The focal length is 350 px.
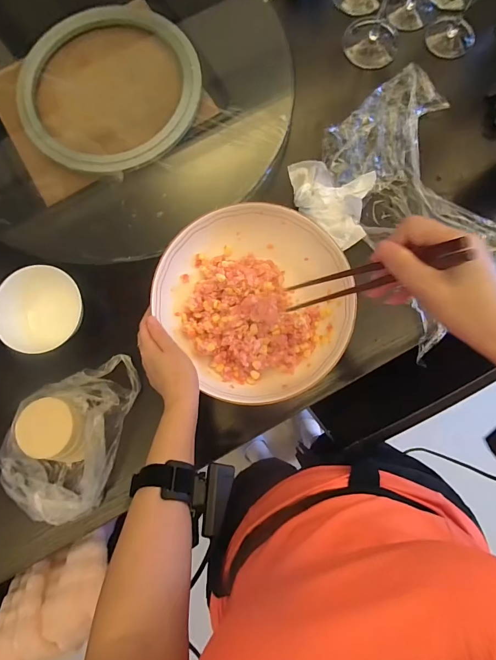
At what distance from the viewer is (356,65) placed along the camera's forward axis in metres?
0.621

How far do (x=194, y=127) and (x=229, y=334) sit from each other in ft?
1.147

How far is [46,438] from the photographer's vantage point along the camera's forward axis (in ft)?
1.499

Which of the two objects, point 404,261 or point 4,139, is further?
point 4,139

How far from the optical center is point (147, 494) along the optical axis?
0.334 meters

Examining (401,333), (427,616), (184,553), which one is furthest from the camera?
(401,333)

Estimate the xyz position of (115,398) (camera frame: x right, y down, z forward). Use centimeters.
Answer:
(-18.3, 9.4, 48.2)

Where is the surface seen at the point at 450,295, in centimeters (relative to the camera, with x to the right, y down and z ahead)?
(14.3, -2.4, 24.7)

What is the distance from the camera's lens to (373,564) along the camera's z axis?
0.208 m

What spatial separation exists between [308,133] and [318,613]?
62.2 centimetres

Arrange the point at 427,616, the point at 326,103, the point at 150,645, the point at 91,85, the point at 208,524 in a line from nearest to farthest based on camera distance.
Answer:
the point at 427,616 → the point at 150,645 → the point at 208,524 → the point at 91,85 → the point at 326,103

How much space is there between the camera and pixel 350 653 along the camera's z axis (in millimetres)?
173

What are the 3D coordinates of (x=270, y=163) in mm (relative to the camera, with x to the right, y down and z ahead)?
(35, -255, 529)

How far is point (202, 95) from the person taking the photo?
56.4 cm

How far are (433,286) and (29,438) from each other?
1.626 feet

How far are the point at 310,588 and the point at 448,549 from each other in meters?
0.085

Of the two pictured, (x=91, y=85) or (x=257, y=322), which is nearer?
(x=257, y=322)

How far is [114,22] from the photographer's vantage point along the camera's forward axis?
57.8 centimetres

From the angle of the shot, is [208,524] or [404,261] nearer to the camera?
[404,261]

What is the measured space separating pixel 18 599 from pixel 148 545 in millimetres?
364

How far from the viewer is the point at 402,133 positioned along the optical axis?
0.543 meters

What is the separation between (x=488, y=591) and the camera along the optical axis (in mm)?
183

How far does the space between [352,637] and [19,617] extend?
0.507 m
